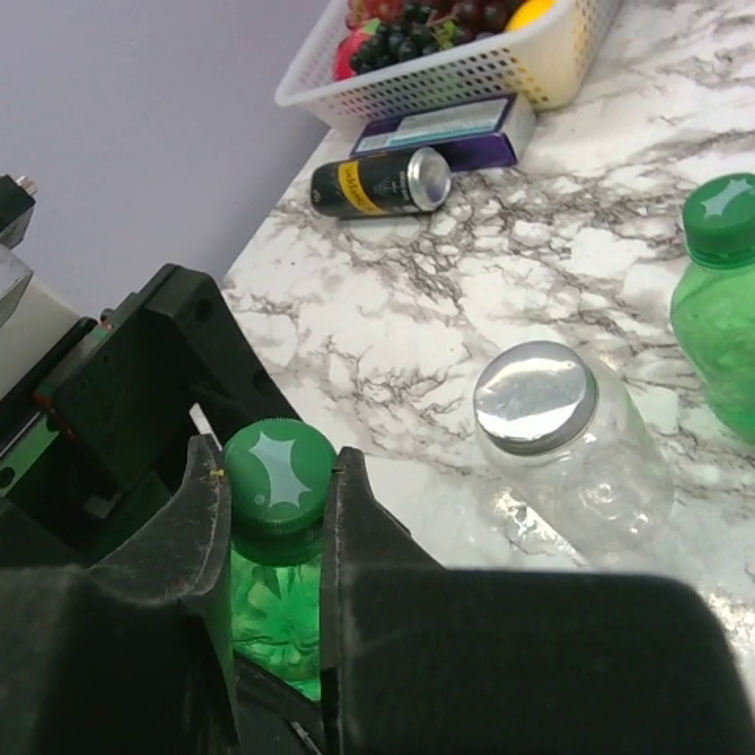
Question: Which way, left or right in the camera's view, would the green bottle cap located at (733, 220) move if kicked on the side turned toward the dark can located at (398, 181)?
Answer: right

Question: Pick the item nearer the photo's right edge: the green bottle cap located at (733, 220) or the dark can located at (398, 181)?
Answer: the green bottle cap

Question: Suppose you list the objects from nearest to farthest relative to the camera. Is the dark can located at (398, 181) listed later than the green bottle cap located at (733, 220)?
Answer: yes

